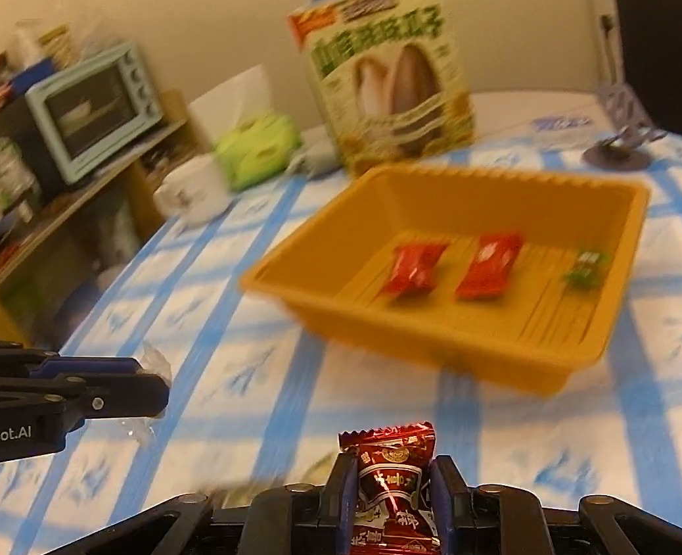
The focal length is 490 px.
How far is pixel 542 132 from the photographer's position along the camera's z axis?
56.5 cm

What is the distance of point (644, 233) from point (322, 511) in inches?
16.20

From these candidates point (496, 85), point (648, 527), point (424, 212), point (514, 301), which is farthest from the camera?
point (496, 85)

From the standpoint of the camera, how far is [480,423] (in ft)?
0.924

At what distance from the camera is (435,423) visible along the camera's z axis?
293 millimetres

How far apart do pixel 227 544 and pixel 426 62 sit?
611mm

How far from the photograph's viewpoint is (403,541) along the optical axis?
0.112 m

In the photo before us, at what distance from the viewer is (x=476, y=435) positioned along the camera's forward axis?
0.274 metres

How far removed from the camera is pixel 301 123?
1.405 meters

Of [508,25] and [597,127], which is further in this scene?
[508,25]

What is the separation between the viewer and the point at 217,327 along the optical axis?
18.34 inches

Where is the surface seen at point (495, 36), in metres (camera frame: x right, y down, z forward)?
(0.373, -0.632, 1.113)

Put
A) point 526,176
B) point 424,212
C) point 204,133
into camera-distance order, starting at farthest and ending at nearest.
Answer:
point 204,133, point 424,212, point 526,176

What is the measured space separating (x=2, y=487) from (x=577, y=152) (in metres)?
0.754

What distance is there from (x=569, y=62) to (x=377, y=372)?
112.6cm

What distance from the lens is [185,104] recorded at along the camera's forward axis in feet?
4.775

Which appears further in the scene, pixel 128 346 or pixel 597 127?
pixel 597 127

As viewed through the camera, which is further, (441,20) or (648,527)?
(441,20)

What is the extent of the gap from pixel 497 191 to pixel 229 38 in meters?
1.177

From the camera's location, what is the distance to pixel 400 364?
34.6 centimetres

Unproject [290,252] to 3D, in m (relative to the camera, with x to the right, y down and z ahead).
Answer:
(-0.042, -0.021, 0.410)

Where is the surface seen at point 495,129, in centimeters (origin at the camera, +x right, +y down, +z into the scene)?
(22.3, -22.6, 68.6)
